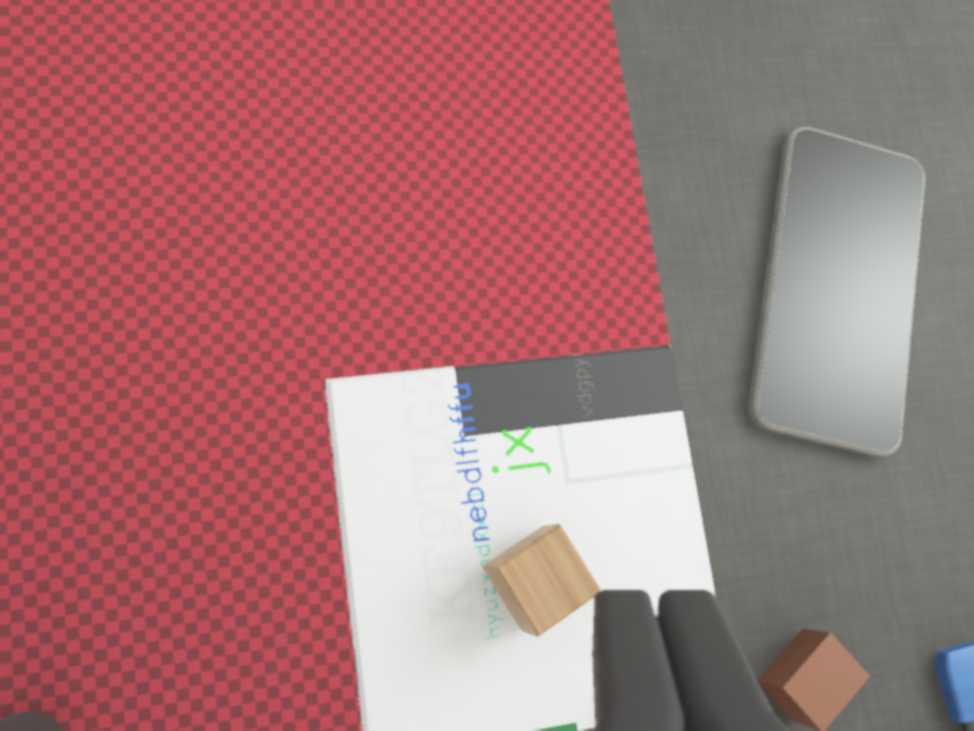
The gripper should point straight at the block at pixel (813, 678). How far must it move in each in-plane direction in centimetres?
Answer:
10.5 to the right; 15.2 down
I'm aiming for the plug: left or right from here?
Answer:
right
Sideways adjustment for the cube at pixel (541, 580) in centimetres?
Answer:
0.9 to the left
